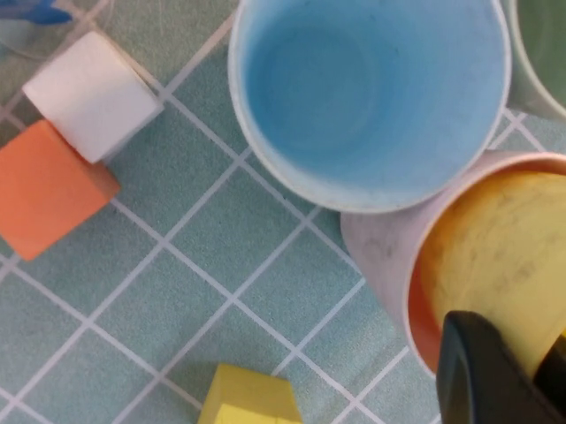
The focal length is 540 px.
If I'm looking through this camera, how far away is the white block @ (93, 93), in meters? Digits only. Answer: 0.190
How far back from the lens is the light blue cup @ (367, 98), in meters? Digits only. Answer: 0.222
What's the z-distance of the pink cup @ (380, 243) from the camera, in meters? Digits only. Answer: 0.168
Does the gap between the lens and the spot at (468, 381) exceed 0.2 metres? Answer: no
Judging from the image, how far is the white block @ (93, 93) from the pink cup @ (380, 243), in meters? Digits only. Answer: 0.112
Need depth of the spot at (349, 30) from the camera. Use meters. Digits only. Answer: 0.214
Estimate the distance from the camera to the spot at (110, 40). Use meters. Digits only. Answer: 0.215
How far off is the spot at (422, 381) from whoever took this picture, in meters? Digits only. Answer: 0.264
